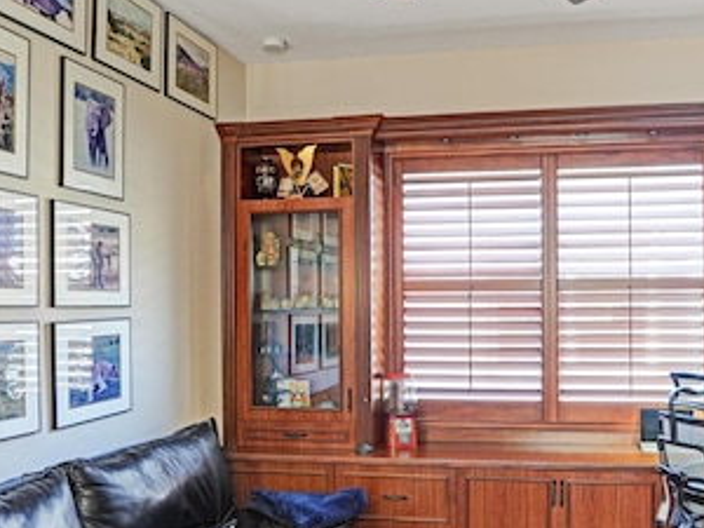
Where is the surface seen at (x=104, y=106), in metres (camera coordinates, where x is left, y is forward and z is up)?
(1.03, 3.39, 0.66)

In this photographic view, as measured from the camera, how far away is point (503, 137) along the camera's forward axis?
13.0 feet

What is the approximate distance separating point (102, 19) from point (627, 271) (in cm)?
278

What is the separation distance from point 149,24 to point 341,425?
219 centimetres

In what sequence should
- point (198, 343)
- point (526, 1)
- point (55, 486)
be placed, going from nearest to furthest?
point (55, 486)
point (526, 1)
point (198, 343)

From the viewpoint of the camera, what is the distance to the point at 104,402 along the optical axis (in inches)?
129

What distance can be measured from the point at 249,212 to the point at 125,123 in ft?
2.87

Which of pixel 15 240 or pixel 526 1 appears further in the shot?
pixel 526 1

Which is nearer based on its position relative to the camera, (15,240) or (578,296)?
(15,240)

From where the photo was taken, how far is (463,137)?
4.02 m

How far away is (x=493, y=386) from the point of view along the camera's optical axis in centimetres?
394

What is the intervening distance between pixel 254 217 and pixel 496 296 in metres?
1.44

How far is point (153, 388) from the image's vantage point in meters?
3.68

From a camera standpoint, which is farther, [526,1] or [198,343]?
[198,343]

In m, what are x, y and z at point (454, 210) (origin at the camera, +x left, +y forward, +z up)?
(-0.59, 4.07, 0.30)

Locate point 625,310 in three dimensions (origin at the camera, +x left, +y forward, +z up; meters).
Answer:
(-1.50, 3.75, -0.26)

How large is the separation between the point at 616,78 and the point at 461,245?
1241mm

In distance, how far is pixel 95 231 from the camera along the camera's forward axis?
3300 mm

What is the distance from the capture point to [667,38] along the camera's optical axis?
12.4ft

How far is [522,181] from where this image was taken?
13.0 ft

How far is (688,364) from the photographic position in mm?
3630

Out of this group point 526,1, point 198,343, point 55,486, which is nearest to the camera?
point 55,486

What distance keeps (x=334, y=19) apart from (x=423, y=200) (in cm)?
104
